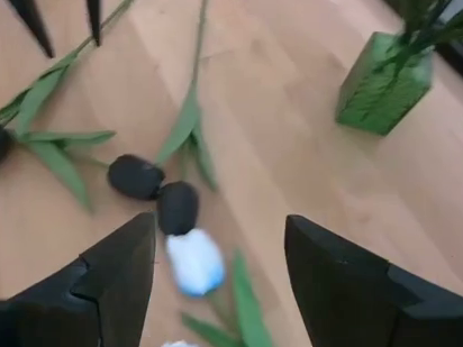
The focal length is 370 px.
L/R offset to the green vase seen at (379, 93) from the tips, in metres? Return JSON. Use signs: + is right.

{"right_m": 0.152}

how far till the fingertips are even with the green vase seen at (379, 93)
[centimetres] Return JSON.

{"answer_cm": 21.5}

